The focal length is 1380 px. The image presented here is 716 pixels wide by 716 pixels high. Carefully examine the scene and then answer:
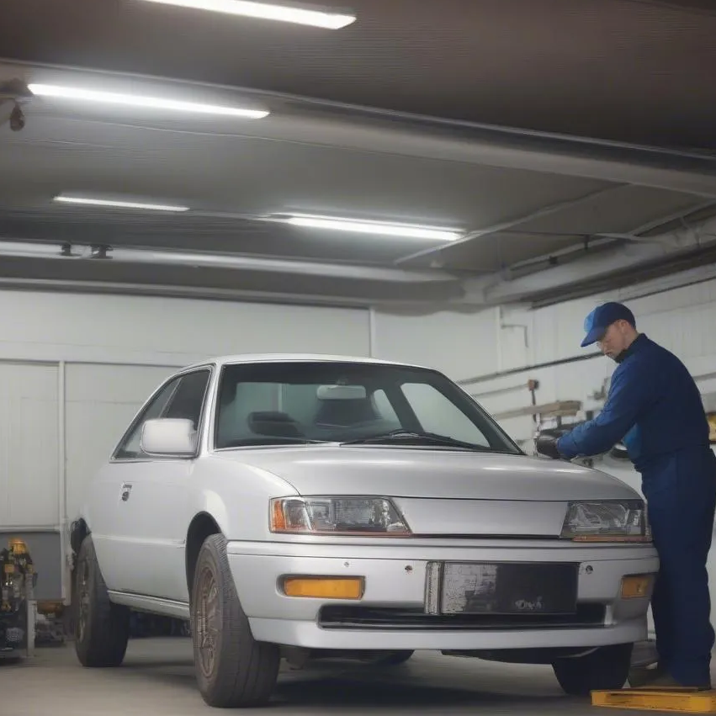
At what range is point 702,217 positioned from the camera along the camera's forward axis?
36.8ft

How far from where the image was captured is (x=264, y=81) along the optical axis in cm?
824

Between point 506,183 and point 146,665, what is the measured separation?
15.2 feet

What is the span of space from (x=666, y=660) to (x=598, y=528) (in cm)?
87

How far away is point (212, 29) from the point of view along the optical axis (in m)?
7.36

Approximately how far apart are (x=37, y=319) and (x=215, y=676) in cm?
797

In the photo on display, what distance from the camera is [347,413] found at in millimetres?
6414

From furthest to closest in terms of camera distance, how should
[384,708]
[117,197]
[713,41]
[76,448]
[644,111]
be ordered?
[76,448] > [117,197] > [644,111] > [713,41] > [384,708]

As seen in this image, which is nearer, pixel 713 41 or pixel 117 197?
pixel 713 41

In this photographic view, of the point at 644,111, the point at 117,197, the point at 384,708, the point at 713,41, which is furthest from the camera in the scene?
the point at 117,197

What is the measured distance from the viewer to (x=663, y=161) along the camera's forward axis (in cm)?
912

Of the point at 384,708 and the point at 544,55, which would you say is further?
the point at 544,55

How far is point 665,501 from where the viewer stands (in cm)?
584

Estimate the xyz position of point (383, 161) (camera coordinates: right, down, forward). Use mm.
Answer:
(181, -1402, 9874)

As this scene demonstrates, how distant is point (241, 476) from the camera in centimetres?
550

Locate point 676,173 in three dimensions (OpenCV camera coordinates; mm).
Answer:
(2106, -1220, 9122)

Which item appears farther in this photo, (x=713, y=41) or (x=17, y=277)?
(x=17, y=277)

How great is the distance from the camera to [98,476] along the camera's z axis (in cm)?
770

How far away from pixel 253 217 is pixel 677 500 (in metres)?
6.07

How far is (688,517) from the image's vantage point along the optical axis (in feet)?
19.0

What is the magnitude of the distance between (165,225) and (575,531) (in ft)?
23.6

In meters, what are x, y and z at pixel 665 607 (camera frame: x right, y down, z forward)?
(1.31, 1.07, 5.88)

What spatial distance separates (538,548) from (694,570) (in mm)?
953
